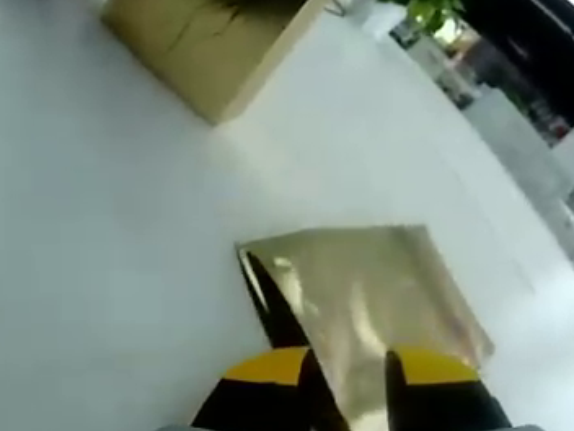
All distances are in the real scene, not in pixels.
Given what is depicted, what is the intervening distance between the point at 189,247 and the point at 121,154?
55 mm

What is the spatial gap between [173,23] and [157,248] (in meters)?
0.130

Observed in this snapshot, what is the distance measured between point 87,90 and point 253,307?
0.456 ft

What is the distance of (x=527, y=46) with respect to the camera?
3913 mm

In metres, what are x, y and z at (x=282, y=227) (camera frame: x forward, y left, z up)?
(0.186, 0.002, -0.007)

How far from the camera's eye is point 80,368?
0.293 ft

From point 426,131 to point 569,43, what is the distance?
17.857 feet

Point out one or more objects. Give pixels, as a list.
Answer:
- white desk (41, 291)

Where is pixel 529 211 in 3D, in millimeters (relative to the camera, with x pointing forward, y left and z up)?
(746, -628, 2)

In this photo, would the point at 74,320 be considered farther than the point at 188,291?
No

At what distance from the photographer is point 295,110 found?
11.03 inches

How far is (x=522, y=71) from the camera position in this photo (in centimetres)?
407.0

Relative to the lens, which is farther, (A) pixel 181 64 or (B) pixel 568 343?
(B) pixel 568 343

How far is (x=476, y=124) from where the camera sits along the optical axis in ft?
3.452

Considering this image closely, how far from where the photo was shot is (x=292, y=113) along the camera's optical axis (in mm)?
272

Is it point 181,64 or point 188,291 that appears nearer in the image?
point 188,291

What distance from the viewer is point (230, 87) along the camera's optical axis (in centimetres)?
18.3

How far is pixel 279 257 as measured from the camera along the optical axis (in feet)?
0.538
